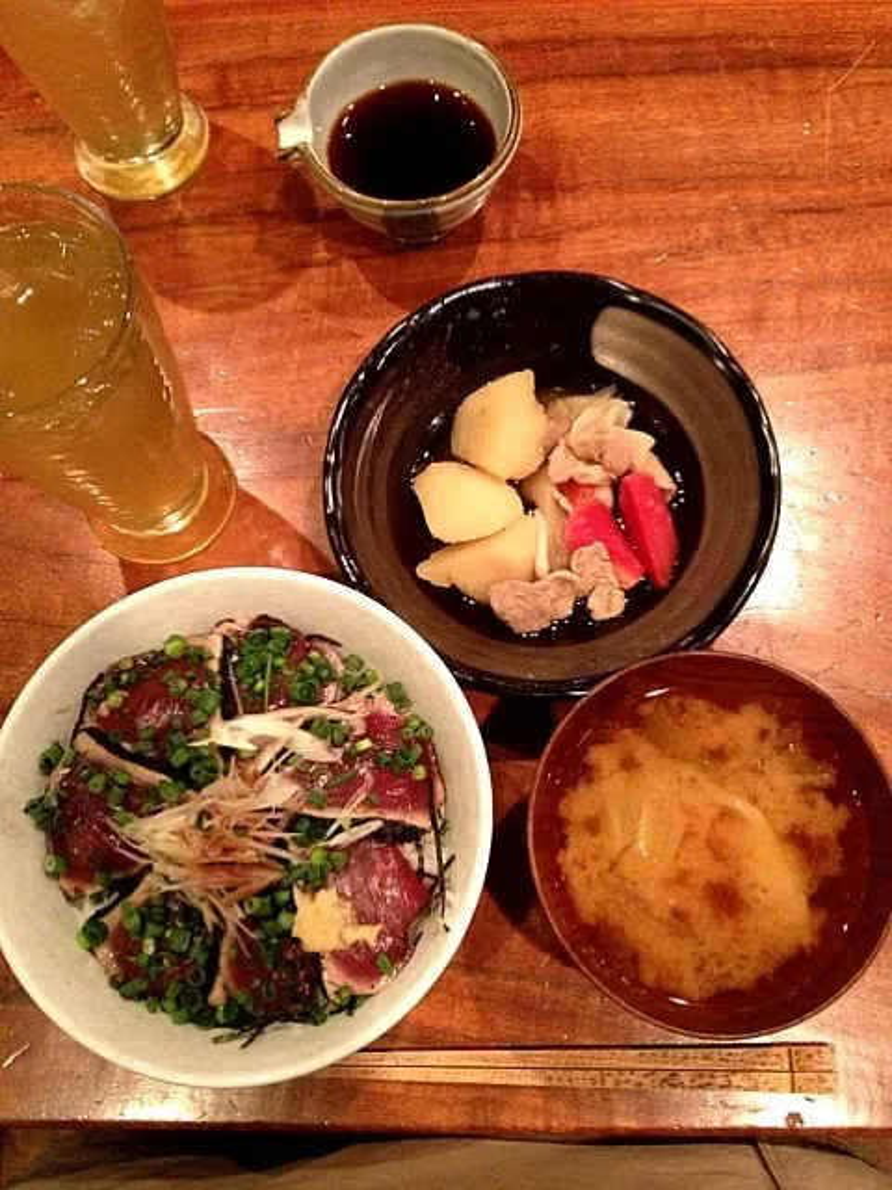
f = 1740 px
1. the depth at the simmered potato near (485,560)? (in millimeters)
approx. 598 mm
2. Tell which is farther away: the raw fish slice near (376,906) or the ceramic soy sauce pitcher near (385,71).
the ceramic soy sauce pitcher
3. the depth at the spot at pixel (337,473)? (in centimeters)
approx. 58.2 cm
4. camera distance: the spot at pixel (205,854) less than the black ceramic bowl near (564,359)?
yes
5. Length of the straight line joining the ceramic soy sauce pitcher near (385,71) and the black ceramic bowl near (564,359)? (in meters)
approx. 0.126 m
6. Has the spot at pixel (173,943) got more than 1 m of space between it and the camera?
no
